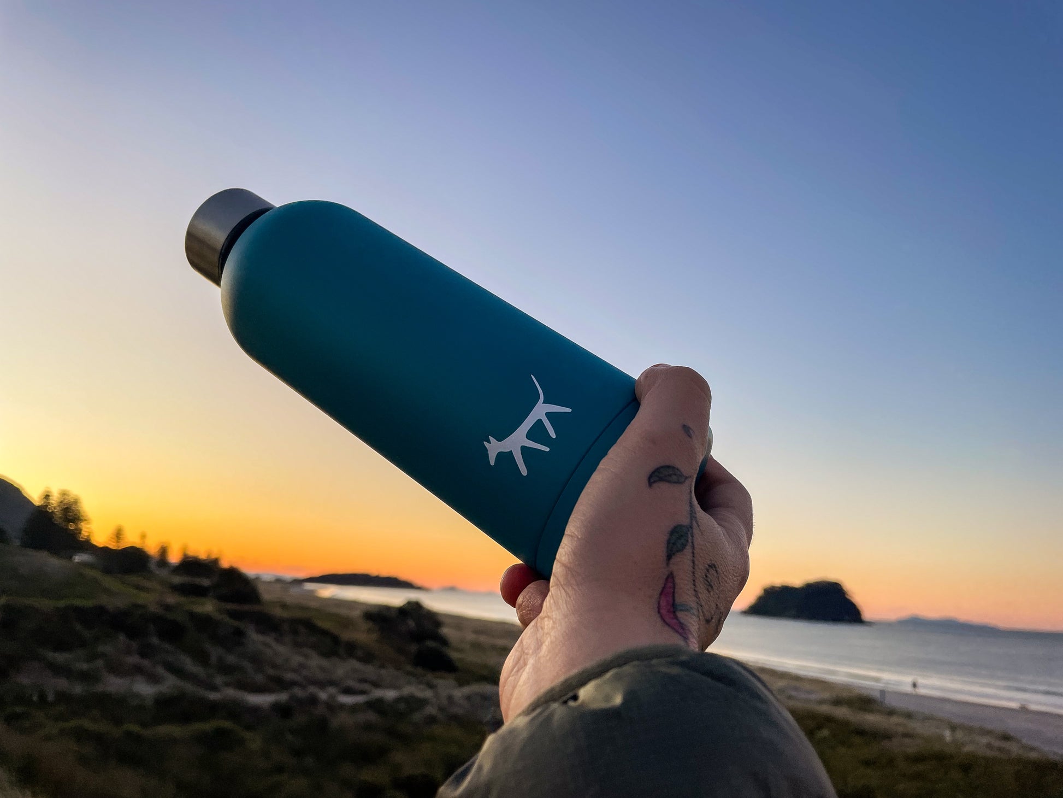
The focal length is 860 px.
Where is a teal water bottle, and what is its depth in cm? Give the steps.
Location: (414, 361)
Edge pixels: (198, 211), (587, 479)
Apparent span = sqrt((587 - 198)**2 + (479 - 211)**2) = 472 px
Physical span ~ 19.1 cm
Depth = focal length * physical span / apparent span = 860 * 19.1 / 472 = 34.8 cm
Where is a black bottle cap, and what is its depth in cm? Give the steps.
Location: (220, 229)
Edge pixels: (193, 267), (248, 191)
Apparent span = sqrt((248 - 193)**2 + (267 - 191)**2) = 94 px
Physical span ~ 4.4 cm
Depth = focal length * physical span / apparent span = 860 * 4.4 / 94 = 40.3 cm
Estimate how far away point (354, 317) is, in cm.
34.6
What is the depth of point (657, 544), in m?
0.239
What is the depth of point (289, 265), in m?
0.359
